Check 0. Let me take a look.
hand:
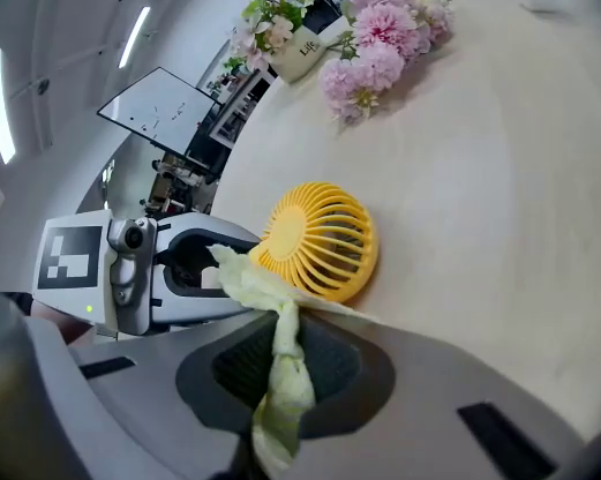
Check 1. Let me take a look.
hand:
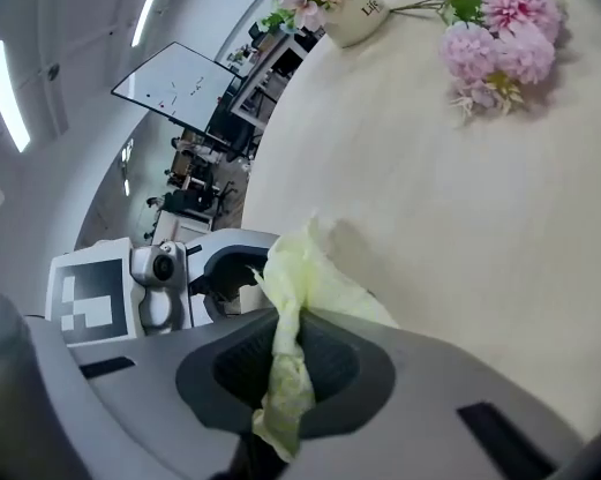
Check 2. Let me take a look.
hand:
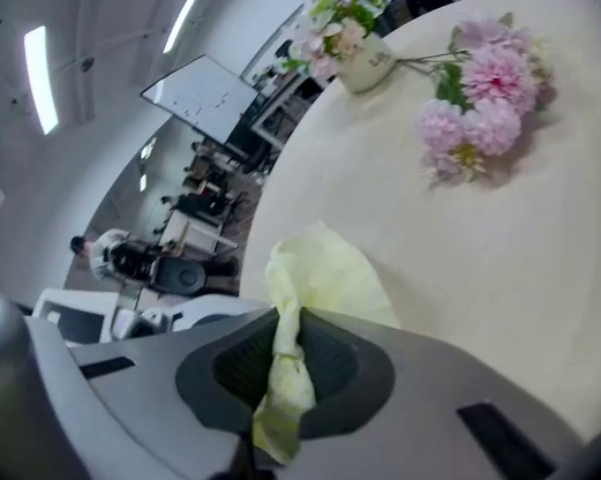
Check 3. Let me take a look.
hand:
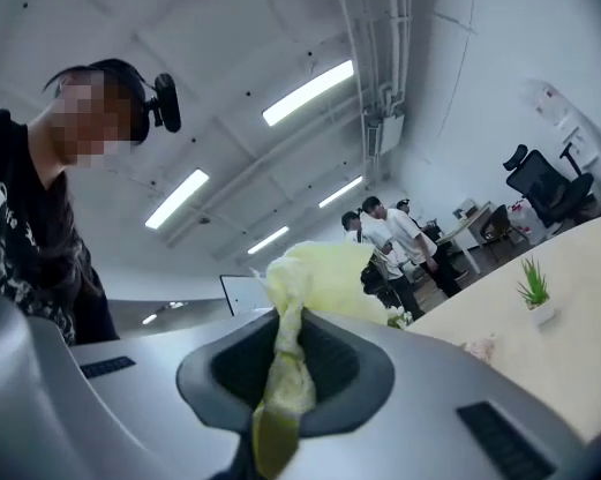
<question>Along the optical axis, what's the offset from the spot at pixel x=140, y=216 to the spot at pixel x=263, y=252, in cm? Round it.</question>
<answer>Compared with the spot at pixel x=140, y=216, the spot at pixel x=263, y=252 is farther from the lens by 305 centimeters.</answer>
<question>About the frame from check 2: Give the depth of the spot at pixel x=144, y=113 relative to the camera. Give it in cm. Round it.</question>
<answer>Seen from the camera, the spot at pixel x=144, y=113 lies at a depth of 249 centimeters.</answer>
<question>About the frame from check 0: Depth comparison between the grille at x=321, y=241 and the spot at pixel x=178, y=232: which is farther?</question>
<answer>Checking the grille at x=321, y=241 against the spot at pixel x=178, y=232, the farther from the camera turns out to be the spot at pixel x=178, y=232.</answer>
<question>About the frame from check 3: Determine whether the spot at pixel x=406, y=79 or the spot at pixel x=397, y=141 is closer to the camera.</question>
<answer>From the camera's viewpoint, the closer of the spot at pixel x=406, y=79 and the spot at pixel x=397, y=141 is the spot at pixel x=406, y=79.</answer>
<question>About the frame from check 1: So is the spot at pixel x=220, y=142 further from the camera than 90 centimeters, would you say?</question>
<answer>yep</answer>
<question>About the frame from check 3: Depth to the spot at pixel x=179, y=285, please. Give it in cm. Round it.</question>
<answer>The z-distance from the camera to the spot at pixel x=179, y=285 is 359 centimeters.</answer>
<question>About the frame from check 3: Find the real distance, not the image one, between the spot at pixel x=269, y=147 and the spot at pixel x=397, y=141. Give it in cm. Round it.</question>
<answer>Taking depth into account, the spot at pixel x=269, y=147 and the spot at pixel x=397, y=141 are 290 centimeters apart.</answer>
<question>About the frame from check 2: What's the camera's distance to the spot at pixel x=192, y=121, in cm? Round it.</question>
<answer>In camera coordinates, the spot at pixel x=192, y=121 has a depth of 123 centimeters.</answer>
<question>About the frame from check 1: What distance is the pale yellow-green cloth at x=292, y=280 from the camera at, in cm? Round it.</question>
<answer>The pale yellow-green cloth at x=292, y=280 appears at a camera distance of 10 centimeters.</answer>
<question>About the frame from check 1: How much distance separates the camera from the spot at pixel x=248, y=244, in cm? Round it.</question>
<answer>Looking through the camera, the spot at pixel x=248, y=244 is about 14 centimeters away.</answer>
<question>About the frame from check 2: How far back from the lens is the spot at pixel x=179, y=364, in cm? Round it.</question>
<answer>The range from the camera to the spot at pixel x=179, y=364 is 4 centimeters.</answer>
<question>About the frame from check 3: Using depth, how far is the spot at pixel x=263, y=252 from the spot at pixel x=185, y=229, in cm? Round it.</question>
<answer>A string stretched from the spot at pixel x=263, y=252 to the spot at pixel x=185, y=229 would measure 274 centimeters.</answer>
